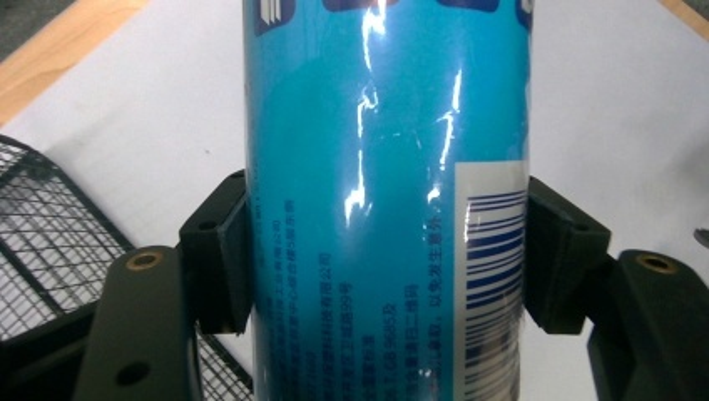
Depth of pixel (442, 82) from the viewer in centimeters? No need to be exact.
6cm

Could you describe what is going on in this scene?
A black two-jaw gripper has its jaws on either side of a shiny blue cylindrical package with printed text and a barcode. Behind it is a white surface with light wood near the upper corners, and a black mesh basket sits to the left.

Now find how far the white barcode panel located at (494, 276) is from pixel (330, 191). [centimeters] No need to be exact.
4cm

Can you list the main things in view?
Blue wrapped cylinder, black gripper jaws, black mesh basket, white surface, light wood edges

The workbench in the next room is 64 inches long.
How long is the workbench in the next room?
The workbench in the next room is 64 inches long.

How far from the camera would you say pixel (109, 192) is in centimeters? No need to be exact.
27cm

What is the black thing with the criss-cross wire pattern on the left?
A black wire mesh basket

